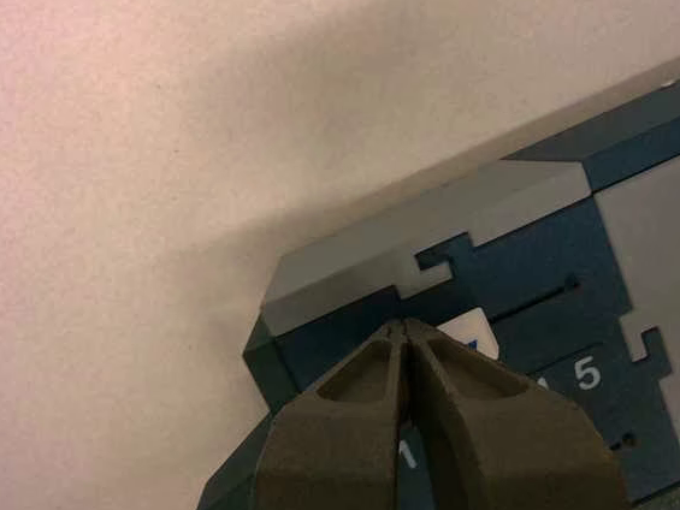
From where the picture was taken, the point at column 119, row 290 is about 232 mm away.
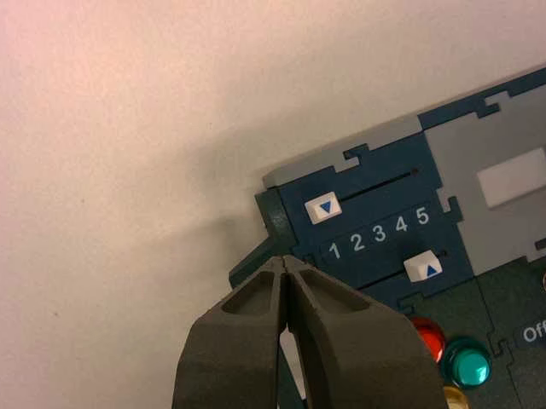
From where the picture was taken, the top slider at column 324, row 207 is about 212 mm away.
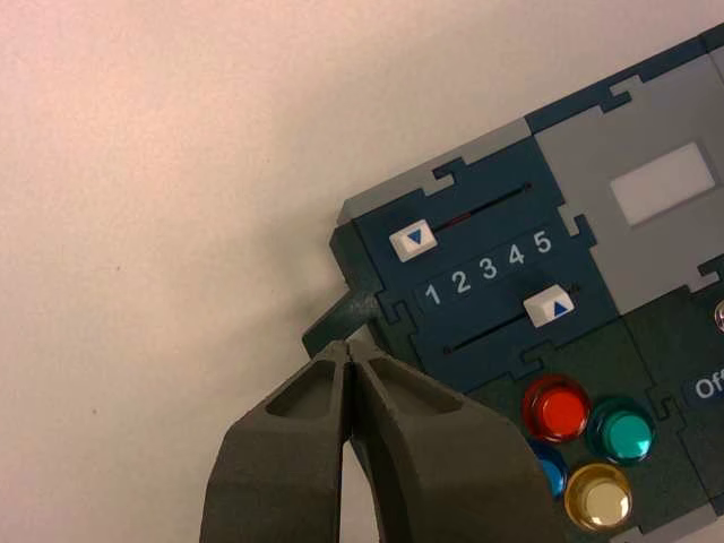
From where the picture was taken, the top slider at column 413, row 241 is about 226 mm away.
